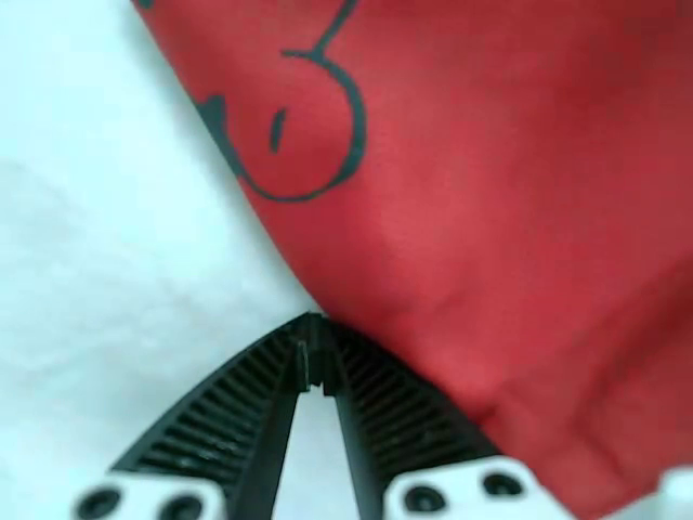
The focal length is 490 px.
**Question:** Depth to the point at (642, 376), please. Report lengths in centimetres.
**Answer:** Close to 12.9 cm.

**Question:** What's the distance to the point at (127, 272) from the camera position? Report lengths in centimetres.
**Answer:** It's 11.8 cm away.

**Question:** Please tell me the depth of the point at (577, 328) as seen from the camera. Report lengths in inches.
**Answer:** Estimated at 4.9 in.

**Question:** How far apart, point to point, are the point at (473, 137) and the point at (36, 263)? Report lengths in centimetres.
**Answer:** They're about 10.8 cm apart.

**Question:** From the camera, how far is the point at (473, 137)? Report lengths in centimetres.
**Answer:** Somewhere near 11.2 cm.

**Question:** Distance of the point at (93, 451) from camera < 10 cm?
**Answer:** Nope.

